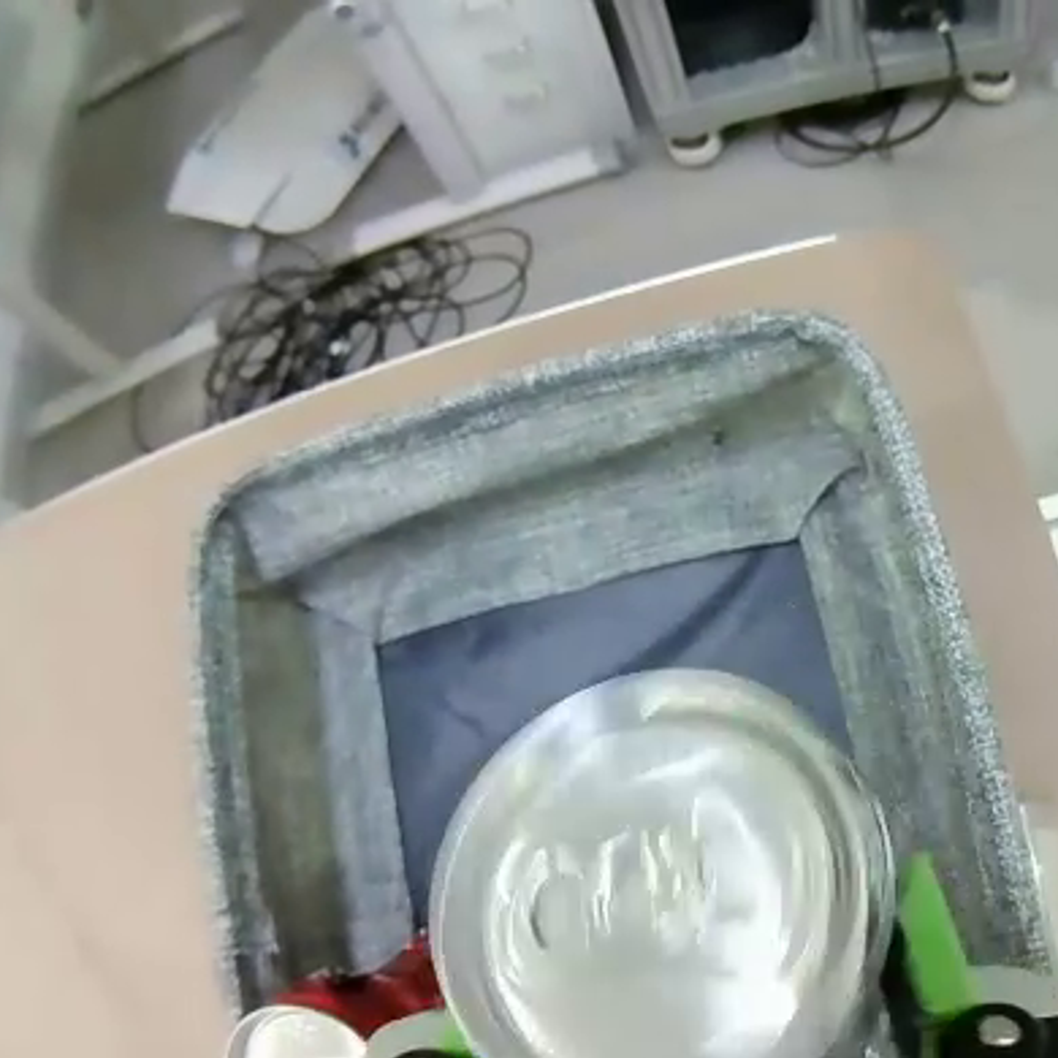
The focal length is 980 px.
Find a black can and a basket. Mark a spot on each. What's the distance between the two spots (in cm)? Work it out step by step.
Black can: at (663, 910), depth ≈ 10.3 cm
Basket: at (259, 682), depth ≈ 30.5 cm
Difference across the image ≈ 13.4 cm
Depth difference = 30.5 - 10.3 = 20.2 cm
Distance = √(difference across the image² + depth difference²) = √(13.4² + 20.2²) = 24.2 cm
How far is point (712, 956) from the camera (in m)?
0.10
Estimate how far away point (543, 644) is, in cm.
34.6
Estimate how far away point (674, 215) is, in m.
1.33
